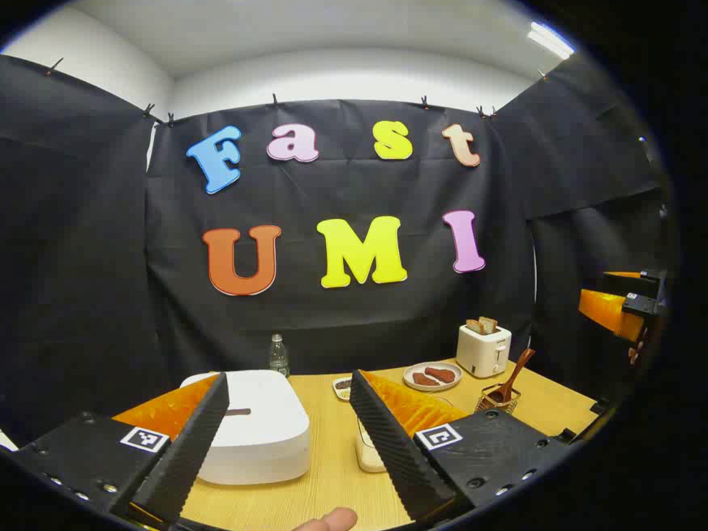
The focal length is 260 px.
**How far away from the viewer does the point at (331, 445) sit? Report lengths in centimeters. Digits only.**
43.8

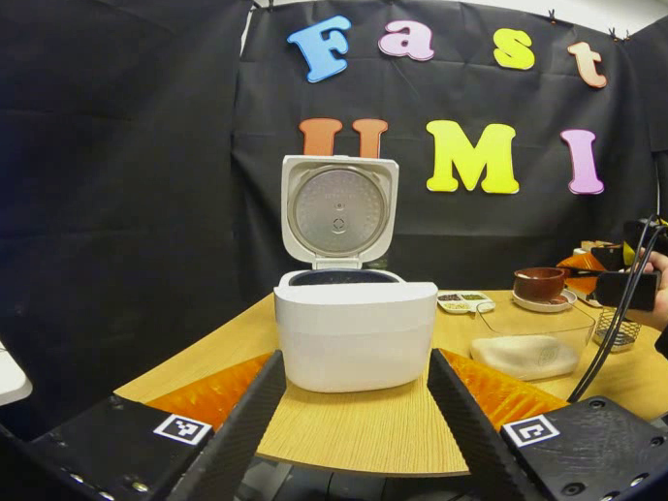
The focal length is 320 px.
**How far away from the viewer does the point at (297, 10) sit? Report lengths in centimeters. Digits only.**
95.1

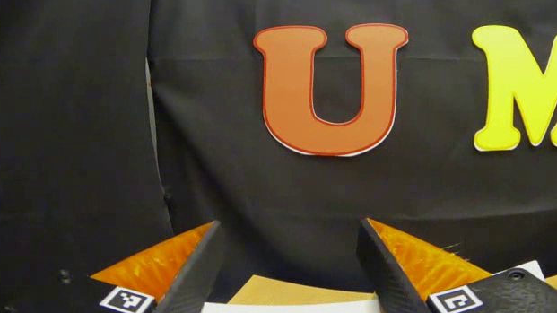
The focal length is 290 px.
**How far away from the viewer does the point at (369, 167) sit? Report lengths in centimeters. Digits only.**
52.5

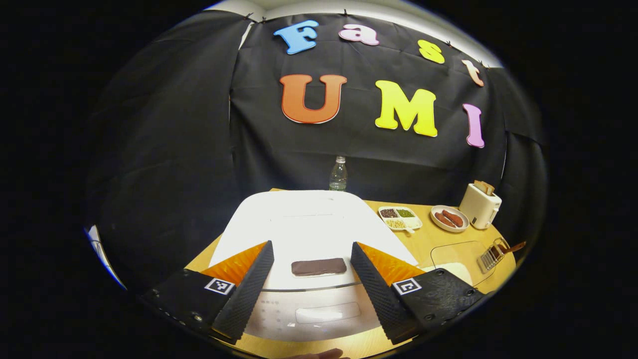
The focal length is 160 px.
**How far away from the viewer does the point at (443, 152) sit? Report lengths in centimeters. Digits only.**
62.0

